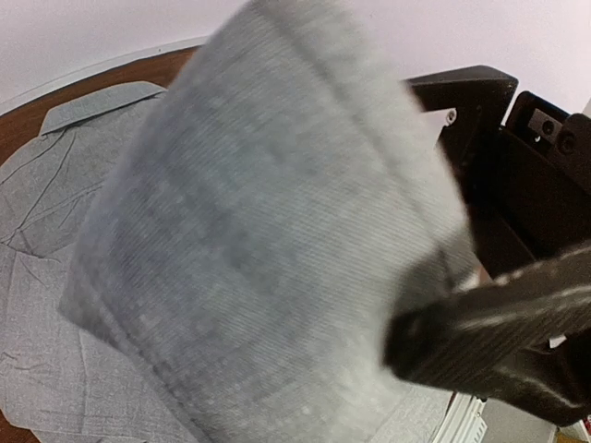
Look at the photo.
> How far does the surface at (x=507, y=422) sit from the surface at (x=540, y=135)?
Roughly 25.8 inches
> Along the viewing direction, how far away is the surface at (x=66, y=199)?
Roughly 10.1 inches
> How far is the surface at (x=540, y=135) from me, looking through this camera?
Roughly 3.5 inches
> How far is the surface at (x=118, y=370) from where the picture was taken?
Roughly 9.0 inches
